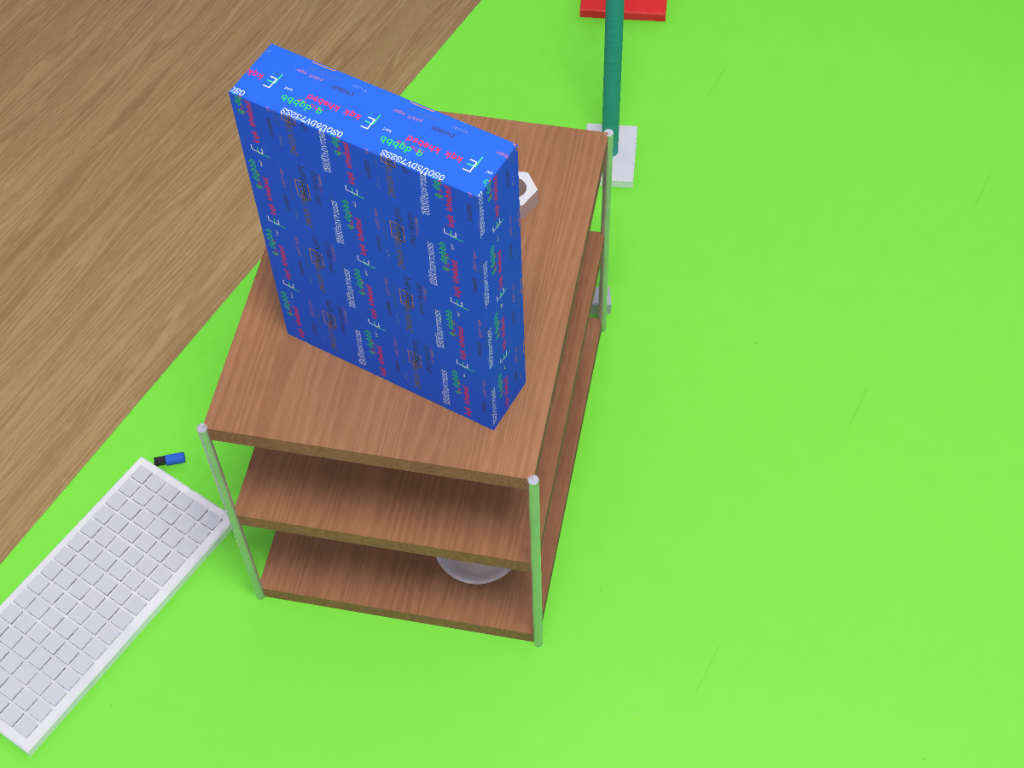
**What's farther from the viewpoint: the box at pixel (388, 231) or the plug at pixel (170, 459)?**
the plug

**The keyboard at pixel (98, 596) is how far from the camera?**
~1.61 metres

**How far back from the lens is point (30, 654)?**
~1.58 metres

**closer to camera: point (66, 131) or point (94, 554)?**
point (94, 554)

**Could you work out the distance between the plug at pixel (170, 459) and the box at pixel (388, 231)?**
~0.60 metres

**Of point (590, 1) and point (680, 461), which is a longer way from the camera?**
point (590, 1)

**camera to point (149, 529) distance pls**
~1.65 metres

